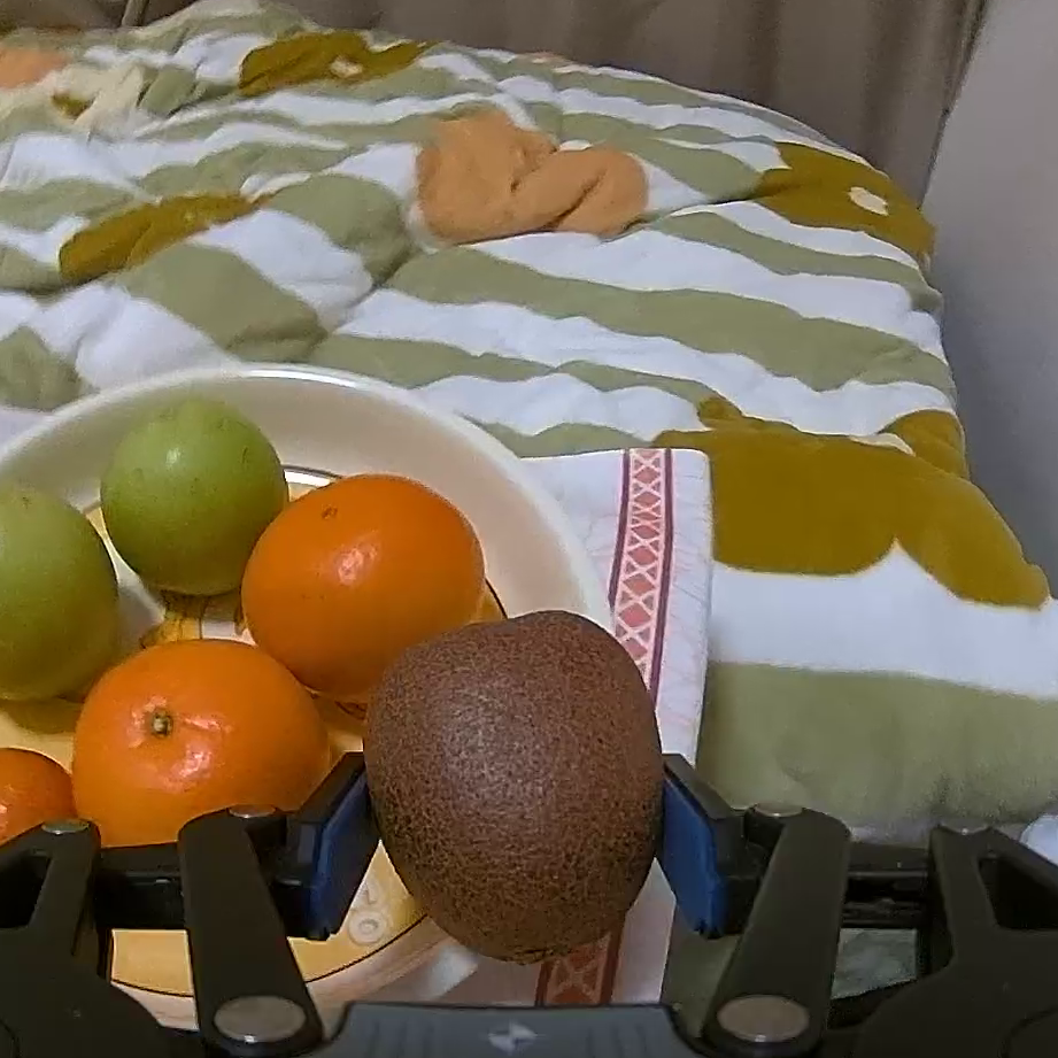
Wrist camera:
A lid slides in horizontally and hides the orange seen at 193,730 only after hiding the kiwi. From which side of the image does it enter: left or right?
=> right
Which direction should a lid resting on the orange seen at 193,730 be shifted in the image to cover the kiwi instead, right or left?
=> right
